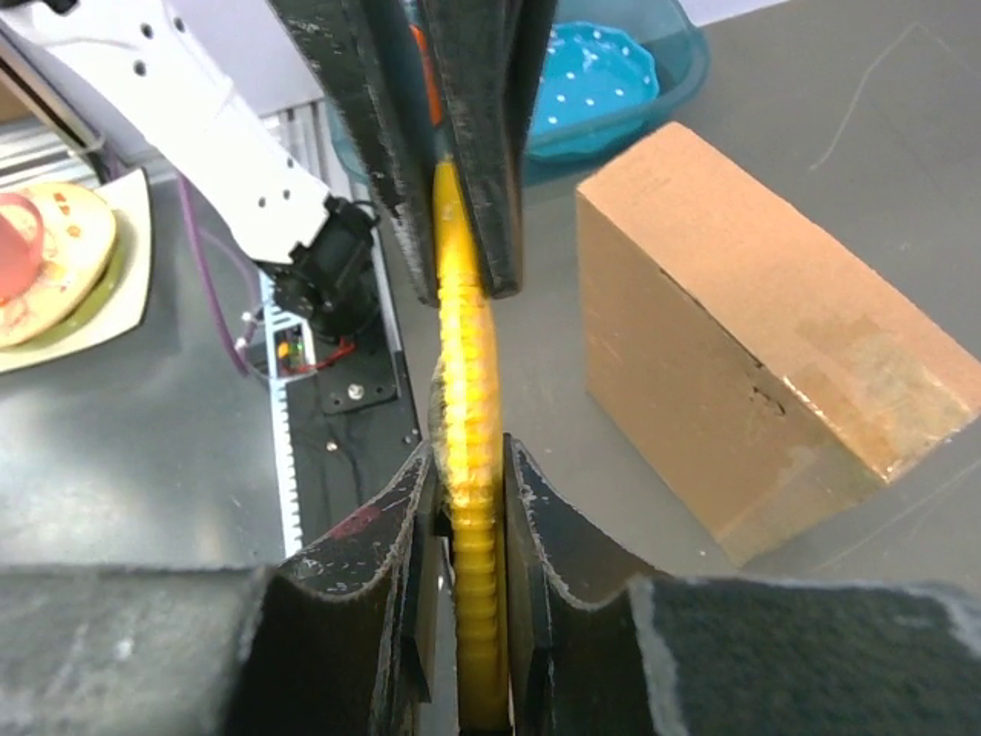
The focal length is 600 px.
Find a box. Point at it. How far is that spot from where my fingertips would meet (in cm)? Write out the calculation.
Where the fingertips would meet: at (475, 454), depth: about 14.9 cm
Box: at (777, 382), depth: about 23.5 cm
Forward = object depth - fingertip depth = 23.5 - 14.9 = 8.6 cm
Right of the fingertips: about 11.7 cm
Down from the fingertips: about -1.6 cm
Straight-line distance = sqrt(forward^2 + right^2 + down^2) = sqrt(8.6^2 + 11.7^2 + (-1.6)^2) = 14.6 cm
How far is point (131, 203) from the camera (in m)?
0.659
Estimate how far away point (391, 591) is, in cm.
7.5
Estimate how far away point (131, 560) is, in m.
0.513
